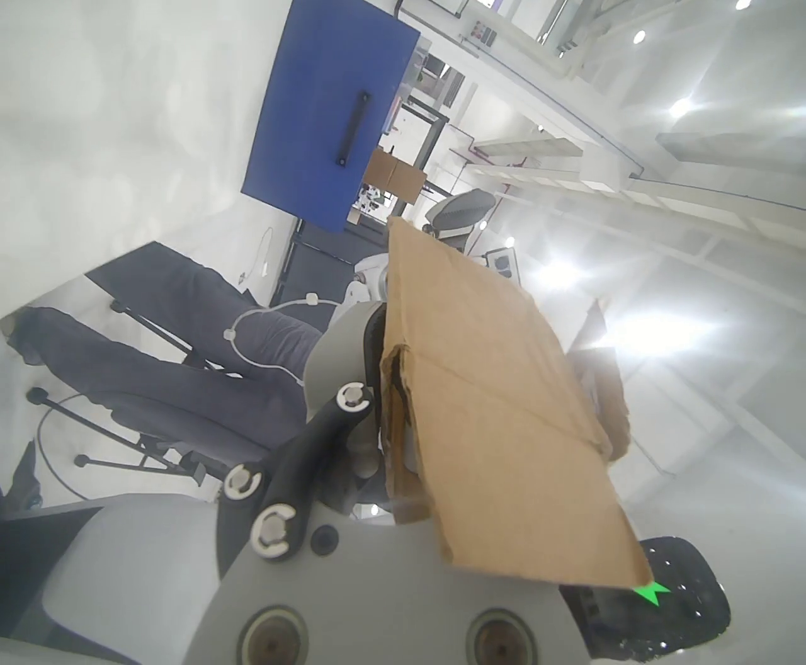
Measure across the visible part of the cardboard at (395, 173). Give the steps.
Physical size ~ 7.8 cm
Opposite edges: (387, 192), (401, 161)
Size in pixels = sqrt((401 - 387)**2 + (192 - 161)**2) = 34 px
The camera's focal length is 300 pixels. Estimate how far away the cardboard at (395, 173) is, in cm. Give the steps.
Distance from the camera = focal length * physical size / size in pixels = 300 * 7.8 / 34 = 68.8 cm
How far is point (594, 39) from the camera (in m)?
4.54
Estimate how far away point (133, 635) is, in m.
0.27
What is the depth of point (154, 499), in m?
0.39
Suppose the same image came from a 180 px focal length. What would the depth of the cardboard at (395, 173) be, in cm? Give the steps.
Distance from the camera = focal length * physical size / size in pixels = 180 * 7.8 / 34 = 41.3 cm
